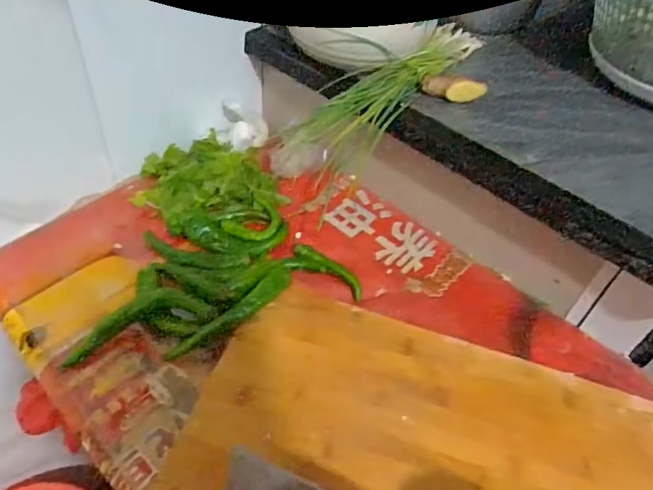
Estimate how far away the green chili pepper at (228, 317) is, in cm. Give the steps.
Opposite edges: (174, 359), (287, 269)
Real size ≈ 13.5 cm
Size in pixels = sqrt((287 - 174)^2 + (359 - 269)^2) = 144 px
Focal length ≈ 520 px
Distance = focal length * real size / size in pixels = 520 * 13.5 / 144 = 48.8 cm
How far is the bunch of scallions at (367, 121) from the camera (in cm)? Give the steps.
Opposite edges: (469, 32), (301, 210)
Real size ≈ 27.4 cm
Size in pixels = sqrt((469 - 301)^2 + (210 - 32)^2) = 245 px
Distance = focal length * real size / size in pixels = 520 * 27.4 / 245 = 58.2 cm
